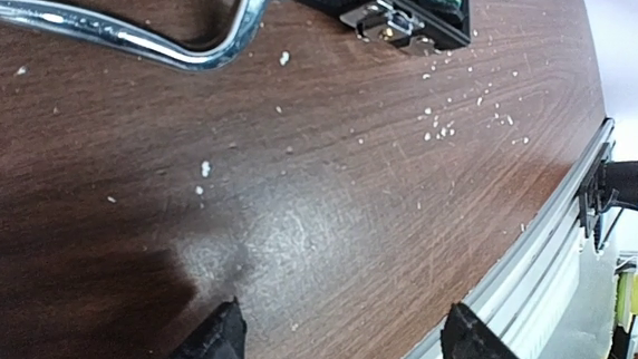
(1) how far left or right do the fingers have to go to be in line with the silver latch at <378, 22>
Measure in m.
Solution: Right 0.013m.
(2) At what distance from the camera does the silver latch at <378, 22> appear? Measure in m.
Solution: Roughly 0.137m.
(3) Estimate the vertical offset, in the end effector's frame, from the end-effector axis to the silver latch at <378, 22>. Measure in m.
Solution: Up 0.067m.
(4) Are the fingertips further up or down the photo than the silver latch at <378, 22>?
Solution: Down.
